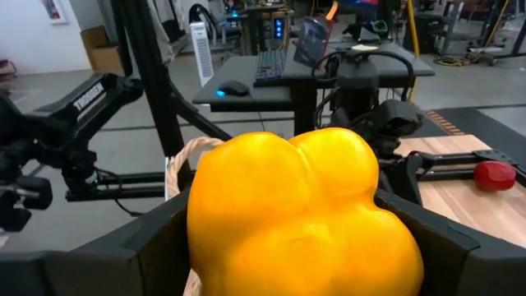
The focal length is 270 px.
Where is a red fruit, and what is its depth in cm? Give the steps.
Location: (494, 173)
Edge pixels: (494, 161), (494, 191)
Apparent size = 191 − 161 = 30 px
Real size ≈ 6.0 cm
Distance = focal length × real size / apparent size = 270 × 6.0 / 30 = 54.0 cm
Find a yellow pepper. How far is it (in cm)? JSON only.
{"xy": [292, 235], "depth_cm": 6.8}
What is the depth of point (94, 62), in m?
4.731
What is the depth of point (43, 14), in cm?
429.9
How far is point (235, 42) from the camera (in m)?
4.001
